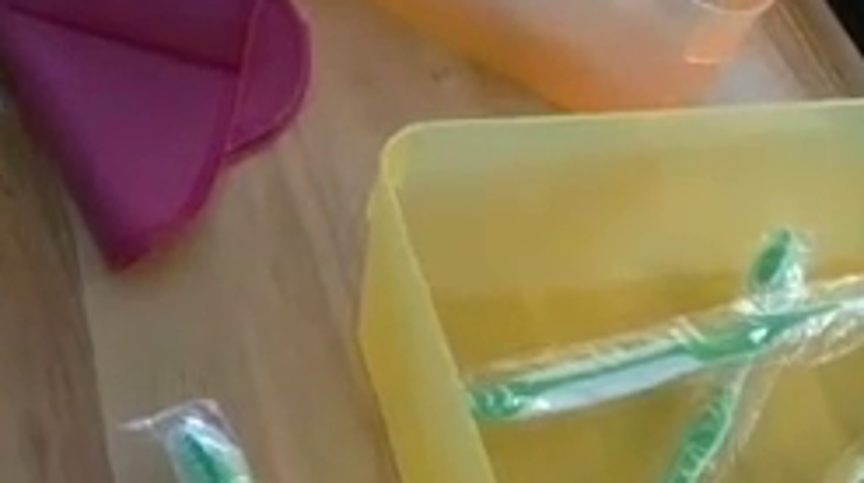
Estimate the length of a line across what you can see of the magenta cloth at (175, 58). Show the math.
True size: about 9.6 cm
Opposite edges: (31, 131), (288, 2)
Size in pixels = sqrt((288 - 31)^2 + (131 - 2)^2) = 288 px
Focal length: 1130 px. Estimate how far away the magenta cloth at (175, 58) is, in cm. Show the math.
Distance from the camera = focal length * true size / size in pixels = 1130 * 9.6 / 288 = 37.7 cm
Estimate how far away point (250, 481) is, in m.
0.300
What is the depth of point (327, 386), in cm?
32.5
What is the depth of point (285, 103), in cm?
37.4
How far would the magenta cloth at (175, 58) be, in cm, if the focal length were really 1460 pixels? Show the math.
Distance from the camera = focal length * true size / size in pixels = 1460 * 9.6 / 288 = 48.7 cm
